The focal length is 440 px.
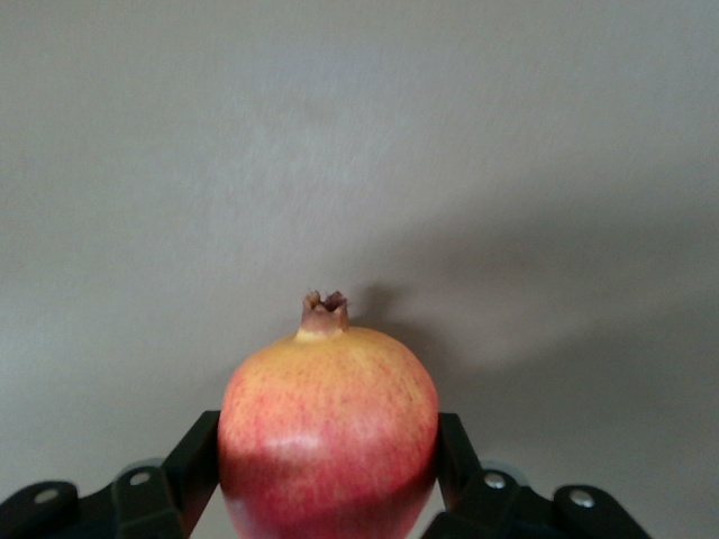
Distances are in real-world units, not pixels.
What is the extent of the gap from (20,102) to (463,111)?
0.196 meters

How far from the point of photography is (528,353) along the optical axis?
17.5 centimetres

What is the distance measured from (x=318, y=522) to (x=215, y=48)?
17.8 cm

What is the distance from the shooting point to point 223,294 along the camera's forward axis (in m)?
0.191

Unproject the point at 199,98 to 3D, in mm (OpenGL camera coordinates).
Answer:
(-69, 73, -182)

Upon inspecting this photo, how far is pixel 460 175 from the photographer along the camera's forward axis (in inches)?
6.70

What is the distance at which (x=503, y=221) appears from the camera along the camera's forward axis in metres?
0.170

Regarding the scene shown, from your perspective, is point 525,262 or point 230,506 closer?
point 230,506

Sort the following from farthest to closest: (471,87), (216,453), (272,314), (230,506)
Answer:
(272,314), (471,87), (216,453), (230,506)

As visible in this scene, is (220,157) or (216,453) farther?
(220,157)

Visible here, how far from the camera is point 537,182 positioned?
16.6cm

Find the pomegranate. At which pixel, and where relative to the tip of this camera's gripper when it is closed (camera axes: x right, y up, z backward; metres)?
[328,422], offset (0.002, 0.020, 0.050)

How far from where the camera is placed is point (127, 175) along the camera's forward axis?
0.628ft

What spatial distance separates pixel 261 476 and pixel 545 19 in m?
0.180

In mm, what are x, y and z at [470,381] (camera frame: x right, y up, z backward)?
(45, -46, -180)

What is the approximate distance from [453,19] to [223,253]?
13.2 centimetres

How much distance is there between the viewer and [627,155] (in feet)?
0.525

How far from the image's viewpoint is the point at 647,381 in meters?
0.169
